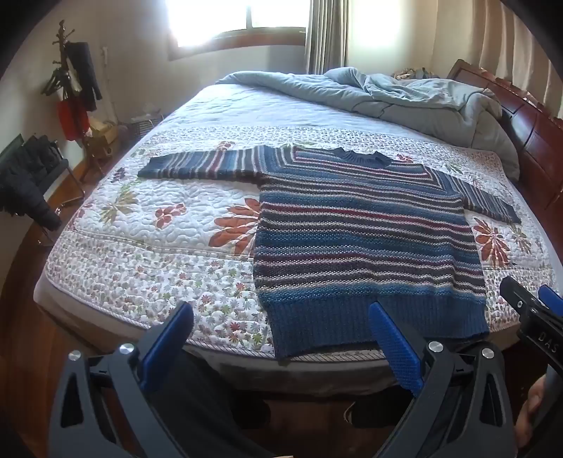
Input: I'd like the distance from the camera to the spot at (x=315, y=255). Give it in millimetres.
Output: 360 millimetres
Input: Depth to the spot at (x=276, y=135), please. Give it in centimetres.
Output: 71.4 centimetres
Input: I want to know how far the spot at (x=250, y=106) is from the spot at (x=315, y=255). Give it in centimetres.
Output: 97.3 centimetres
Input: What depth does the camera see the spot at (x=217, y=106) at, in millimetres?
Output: 969 millimetres
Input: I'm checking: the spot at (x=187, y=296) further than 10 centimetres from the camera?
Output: yes
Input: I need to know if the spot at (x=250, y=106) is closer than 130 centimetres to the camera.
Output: yes
